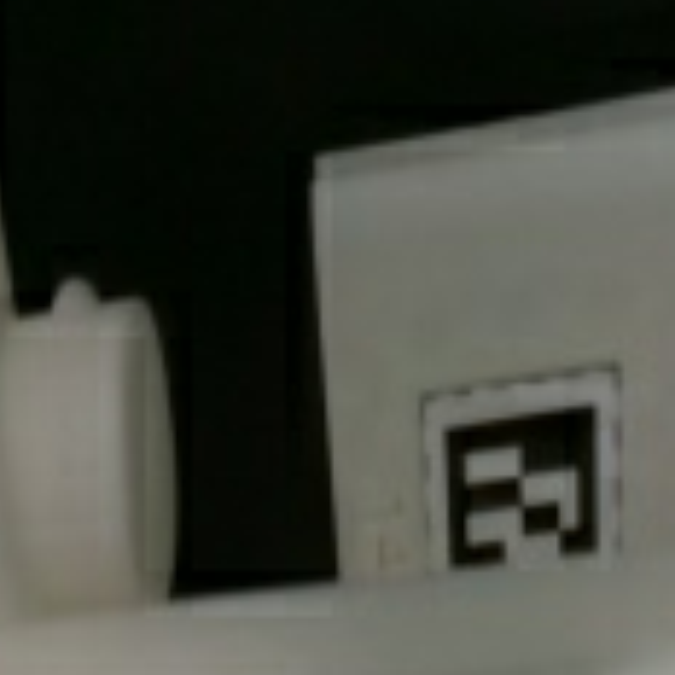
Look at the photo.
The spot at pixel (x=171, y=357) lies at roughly 0.132 m from the camera.
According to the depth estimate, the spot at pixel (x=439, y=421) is 0.119 m from the camera.
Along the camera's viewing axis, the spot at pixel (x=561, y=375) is 0.117 m out.
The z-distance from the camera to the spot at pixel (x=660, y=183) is 0.114 m.
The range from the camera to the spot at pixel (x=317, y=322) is 0.130 m.
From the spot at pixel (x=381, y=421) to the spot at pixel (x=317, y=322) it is 0.015 m.
